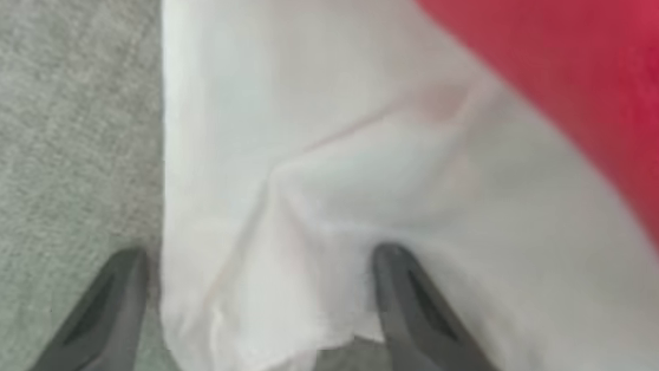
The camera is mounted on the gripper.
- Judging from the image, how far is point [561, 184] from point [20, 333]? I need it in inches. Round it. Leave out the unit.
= 4
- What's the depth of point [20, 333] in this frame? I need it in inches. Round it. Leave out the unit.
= 4
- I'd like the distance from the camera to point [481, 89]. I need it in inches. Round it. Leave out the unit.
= 4
